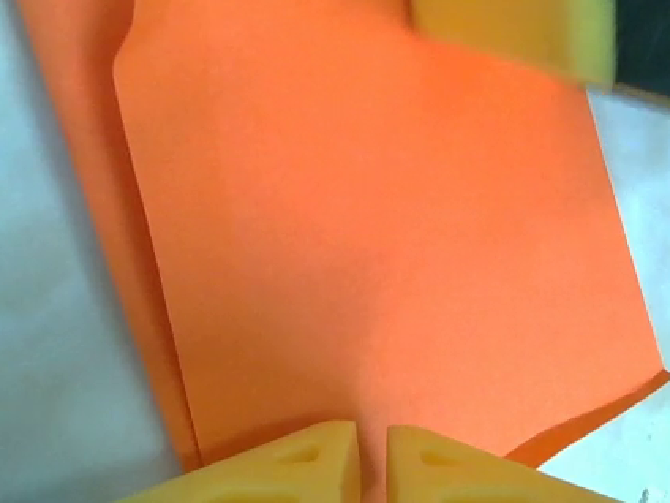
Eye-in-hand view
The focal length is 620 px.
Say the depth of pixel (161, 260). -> approximately 0.081 meters
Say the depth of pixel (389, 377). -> approximately 0.101 meters
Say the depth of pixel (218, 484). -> approximately 0.073 meters
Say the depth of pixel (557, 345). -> approximately 0.120 meters
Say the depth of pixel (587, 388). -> approximately 0.125 meters
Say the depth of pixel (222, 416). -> approximately 0.087 meters
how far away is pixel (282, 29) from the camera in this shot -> approximately 0.089 meters
